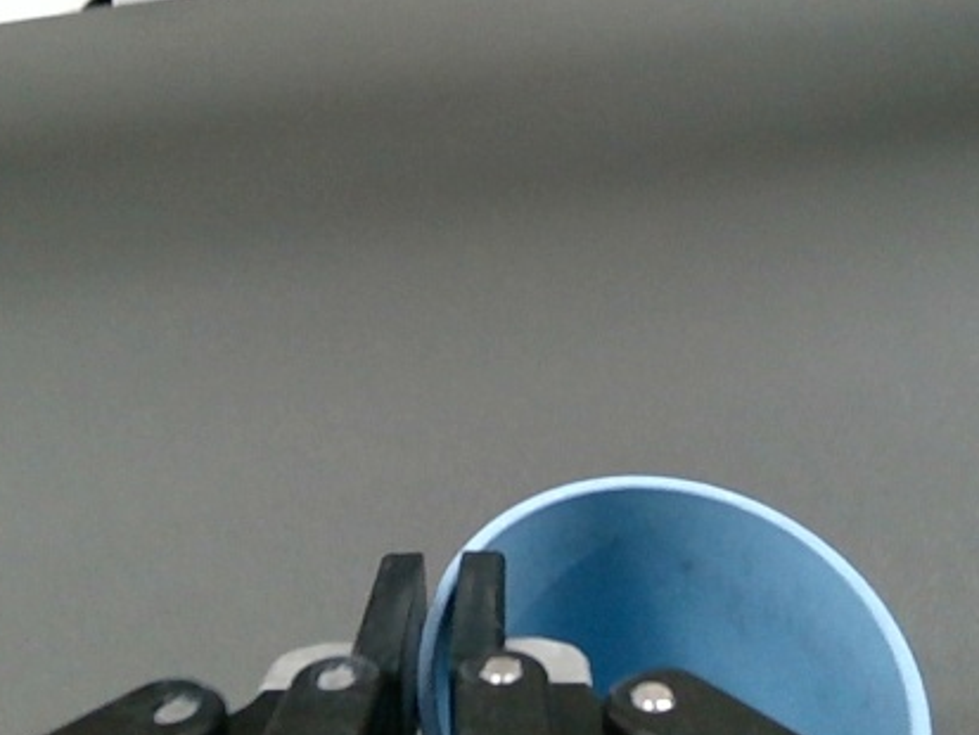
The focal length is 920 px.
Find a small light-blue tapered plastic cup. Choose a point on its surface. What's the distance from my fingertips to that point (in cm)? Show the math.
Where the fingertips would meet: at (445, 649), depth ~ 16.4 cm
Small light-blue tapered plastic cup: at (655, 574), depth ~ 17.9 cm
Forward = object depth - fingertip depth = 17.9 - 16.4 = 1.5 cm
Right of the fingertips ~ 4.0 cm
Down from the fingertips ~ -0.9 cm
Total distance = sqrt(forward**2 + right**2 + down**2) = sqrt(1.5**2 + 4.0**2 + (-0.9)**2) = 4.4 cm
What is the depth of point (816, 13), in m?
0.465
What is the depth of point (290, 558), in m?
0.294
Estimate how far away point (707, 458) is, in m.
0.312
